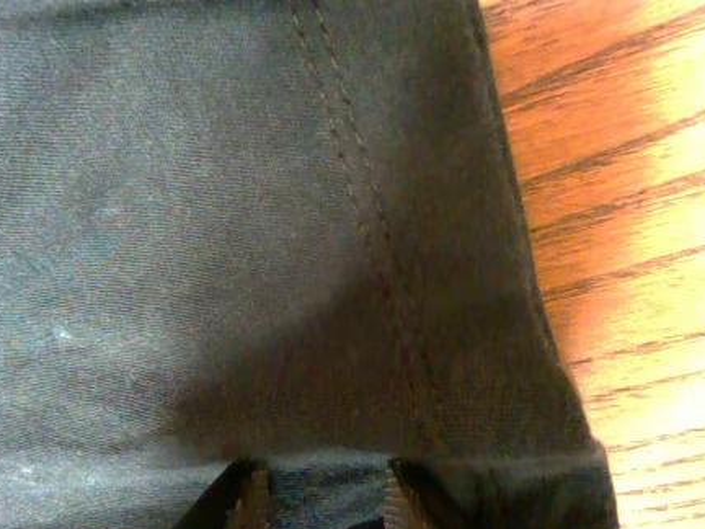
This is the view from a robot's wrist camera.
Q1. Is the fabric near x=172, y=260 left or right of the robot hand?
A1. Left for the fabric near x=172, y=260.

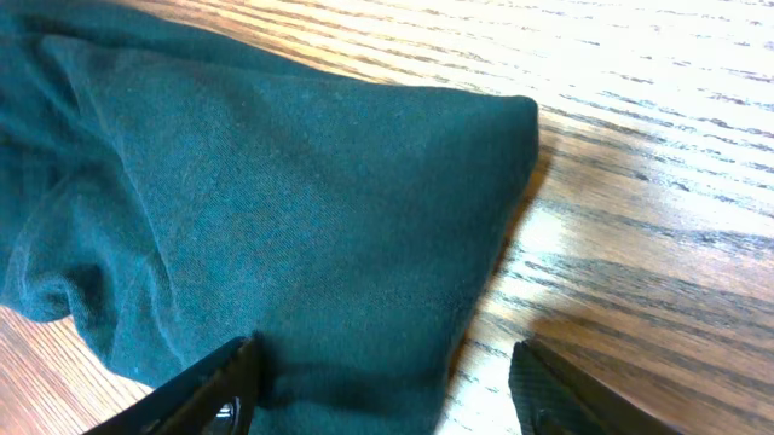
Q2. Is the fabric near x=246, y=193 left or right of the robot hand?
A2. Left for the fabric near x=246, y=193.

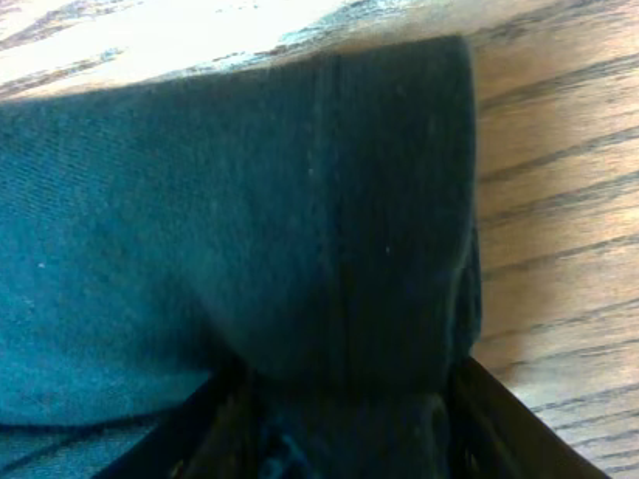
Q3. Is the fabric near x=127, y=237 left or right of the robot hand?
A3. Left for the fabric near x=127, y=237.

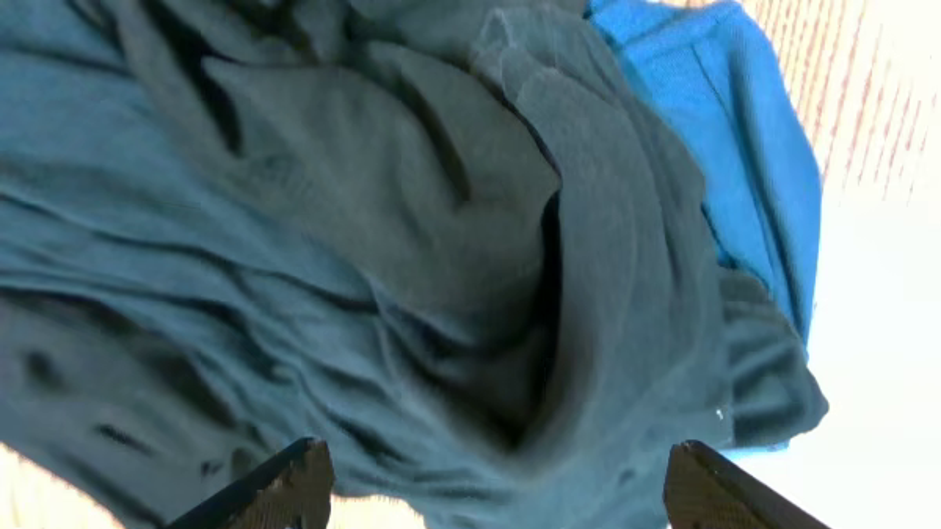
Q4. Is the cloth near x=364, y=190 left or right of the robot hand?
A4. Left for the cloth near x=364, y=190.

